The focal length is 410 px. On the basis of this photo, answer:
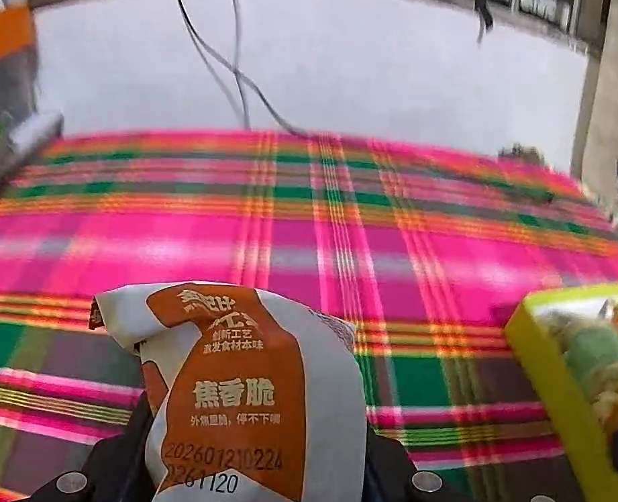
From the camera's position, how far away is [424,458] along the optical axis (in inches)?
7.51

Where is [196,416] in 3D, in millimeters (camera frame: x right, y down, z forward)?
(-21, 31, 71)

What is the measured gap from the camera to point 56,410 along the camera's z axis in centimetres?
18.2

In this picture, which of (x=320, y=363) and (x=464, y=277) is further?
(x=464, y=277)

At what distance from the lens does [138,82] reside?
2.028ft

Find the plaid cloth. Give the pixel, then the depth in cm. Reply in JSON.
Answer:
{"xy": [314, 223], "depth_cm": 35.2}

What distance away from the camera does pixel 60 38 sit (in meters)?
0.549

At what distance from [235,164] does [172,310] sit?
364 millimetres

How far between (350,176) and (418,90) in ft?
1.082

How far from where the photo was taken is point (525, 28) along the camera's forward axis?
58.4 centimetres

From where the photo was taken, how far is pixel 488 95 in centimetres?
65.7

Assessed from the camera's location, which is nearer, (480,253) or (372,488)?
(372,488)

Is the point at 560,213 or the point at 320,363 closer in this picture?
the point at 320,363

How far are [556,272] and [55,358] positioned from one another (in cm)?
41.5

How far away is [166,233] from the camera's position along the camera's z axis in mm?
320

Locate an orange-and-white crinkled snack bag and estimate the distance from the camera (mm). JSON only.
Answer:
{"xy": [240, 451], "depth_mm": 68}

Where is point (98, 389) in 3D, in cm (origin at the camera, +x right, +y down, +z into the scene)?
(-11.5, 7.6, 19.8)

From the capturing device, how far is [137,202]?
0.355 metres

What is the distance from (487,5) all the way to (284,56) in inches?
14.43
